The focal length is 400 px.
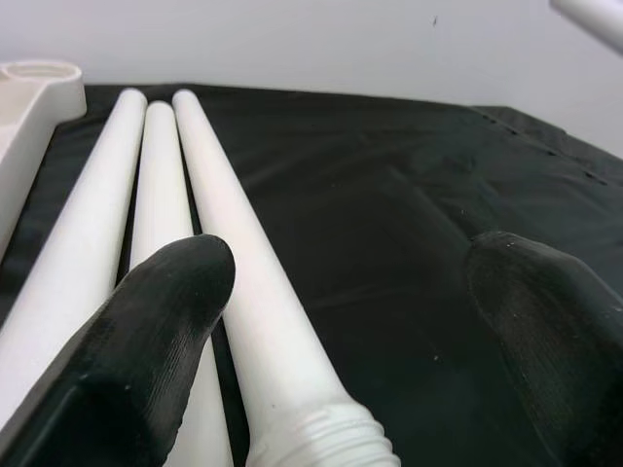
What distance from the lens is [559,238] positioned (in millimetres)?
315

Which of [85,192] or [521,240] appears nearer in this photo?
[521,240]

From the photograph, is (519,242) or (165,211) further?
(165,211)

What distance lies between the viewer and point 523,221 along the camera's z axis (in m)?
0.325

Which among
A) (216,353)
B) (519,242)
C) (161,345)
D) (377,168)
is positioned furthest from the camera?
(377,168)

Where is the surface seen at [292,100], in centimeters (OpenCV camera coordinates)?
(-2.9, -16.2, 47.9)

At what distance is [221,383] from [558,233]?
29.1 centimetres

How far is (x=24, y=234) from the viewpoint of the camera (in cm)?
21.5

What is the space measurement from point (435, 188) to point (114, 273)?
26.2 centimetres

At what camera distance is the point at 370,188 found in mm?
328

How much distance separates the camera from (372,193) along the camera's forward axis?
322 mm

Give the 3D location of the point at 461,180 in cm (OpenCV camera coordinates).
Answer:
(13.7, -5.1, 37.2)

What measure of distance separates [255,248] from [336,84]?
0.385m

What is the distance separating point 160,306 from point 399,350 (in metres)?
0.156

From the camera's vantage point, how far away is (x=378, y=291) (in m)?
0.232

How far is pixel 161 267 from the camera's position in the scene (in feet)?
0.245

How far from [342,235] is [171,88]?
278 millimetres

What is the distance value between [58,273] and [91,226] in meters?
0.038

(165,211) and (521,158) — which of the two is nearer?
(165,211)

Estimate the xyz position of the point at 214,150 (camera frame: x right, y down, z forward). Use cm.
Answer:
(-7.6, -6.3, 29.5)

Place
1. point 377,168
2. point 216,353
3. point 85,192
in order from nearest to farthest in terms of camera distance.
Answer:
point 216,353, point 85,192, point 377,168

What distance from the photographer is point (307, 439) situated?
0.386ft

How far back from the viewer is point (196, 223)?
254 mm
